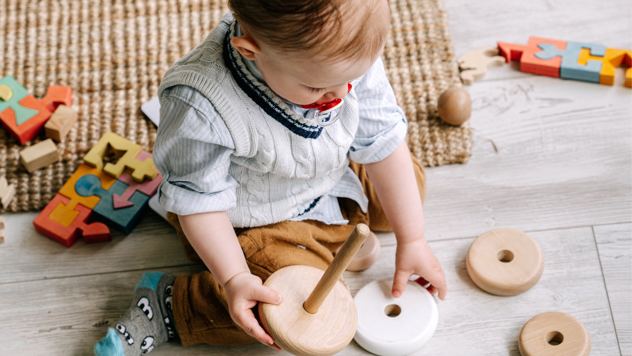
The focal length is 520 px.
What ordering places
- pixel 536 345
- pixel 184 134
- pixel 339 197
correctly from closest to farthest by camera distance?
1. pixel 184 134
2. pixel 536 345
3. pixel 339 197

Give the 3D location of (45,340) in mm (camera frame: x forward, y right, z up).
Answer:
(705, -365, -219)

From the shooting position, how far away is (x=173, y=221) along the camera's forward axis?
723 millimetres

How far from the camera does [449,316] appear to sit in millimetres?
707

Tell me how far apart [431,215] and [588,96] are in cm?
38

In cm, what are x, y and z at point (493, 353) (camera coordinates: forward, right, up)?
(67, 23, -23)

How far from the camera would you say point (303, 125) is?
0.57 meters

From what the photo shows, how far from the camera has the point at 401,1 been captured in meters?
1.04

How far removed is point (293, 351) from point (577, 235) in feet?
1.58

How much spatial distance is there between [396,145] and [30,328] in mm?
555

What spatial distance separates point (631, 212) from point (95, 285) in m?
0.80

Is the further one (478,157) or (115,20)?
(115,20)

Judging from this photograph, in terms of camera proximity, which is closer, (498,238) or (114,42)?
(498,238)

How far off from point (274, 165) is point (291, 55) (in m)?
0.18

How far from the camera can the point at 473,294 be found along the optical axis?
0.73 metres

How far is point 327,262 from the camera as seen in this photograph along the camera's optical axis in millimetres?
703

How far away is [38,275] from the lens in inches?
30.0

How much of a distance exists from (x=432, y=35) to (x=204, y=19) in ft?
1.46

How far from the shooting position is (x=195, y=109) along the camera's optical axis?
1.71ft

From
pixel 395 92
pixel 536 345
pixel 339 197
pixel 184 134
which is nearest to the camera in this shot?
pixel 184 134

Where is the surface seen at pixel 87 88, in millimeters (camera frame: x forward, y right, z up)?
(941, -412, 162)

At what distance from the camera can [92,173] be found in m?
0.83

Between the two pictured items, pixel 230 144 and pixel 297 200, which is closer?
pixel 230 144
